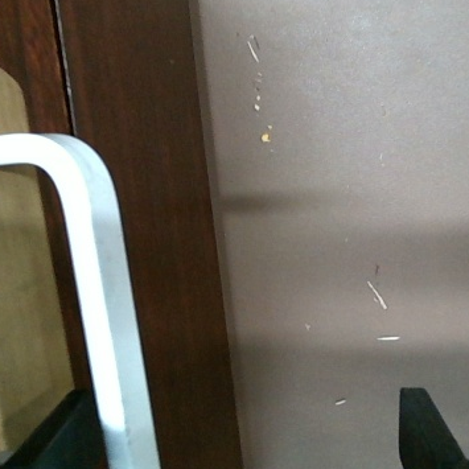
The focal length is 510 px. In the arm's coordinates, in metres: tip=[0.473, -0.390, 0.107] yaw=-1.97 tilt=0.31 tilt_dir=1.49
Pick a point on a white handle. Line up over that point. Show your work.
White handle: at (107, 323)
Where the gripper would land: (325, 286)
Gap right in the picture ≈ -0.021 m
Gap up in the picture ≈ 0.040 m, ignoring height (the point only appears below the landing spot because of the viewpoint)
Picture right, in the arm's axes = (cos(yaw), sin(yaw)) = (cos(-1.97), sin(-1.97)) = (-0.389, -0.921)
Picture up, in the arm's axes = (-sin(yaw), cos(yaw)) = (0.921, -0.389)
Move = gap right × picture right + gap up × picture up = -0.021 × (-0.389, -0.921) + 0.040 × (0.921, -0.389) = (0.045, 0.004) m
Goal = tip + move = (0.473, -0.390) + (0.045, 0.004) = (0.518, -0.386) m
Length of the move = √(0.045² + 0.004²) = 0.045 m
Already lined up (within 0.02 m)? 0.045 ≥ 0.02, so no
